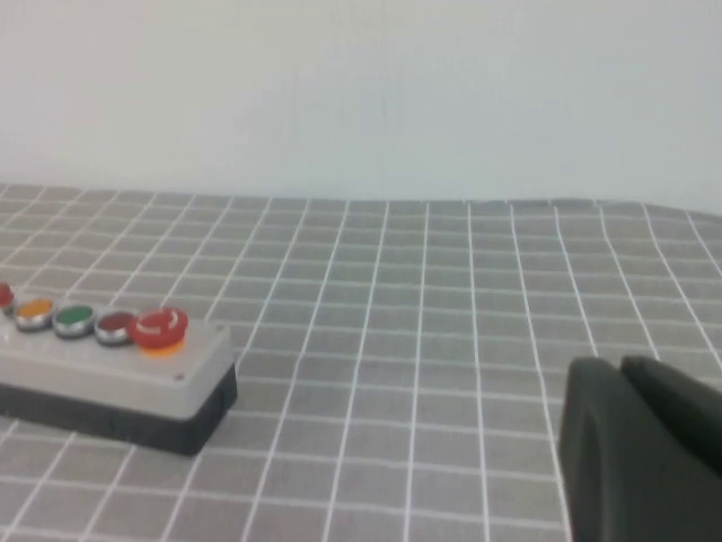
So how far away from us is the white wall at <361, 90> in this picture?
Options: 76 centimeters | 41 centimeters
76 centimeters

I need to know which is nearer the camera, point <581, 498> or point <551, 131>.
Options: point <551, 131> | point <581, 498>
point <581, 498>

distance from camera to point <707, 54>?
Options: 33 centimeters | 147 centimeters | 70 centimeters
70 centimeters

i need the depth for point <43, 500>
Options: 44 centimeters | 12 centimeters | 29 centimeters | 19 centimeters
44 centimeters

Is point <496, 86> at less than 51 centimeters from the camera?
Options: No | Yes
No

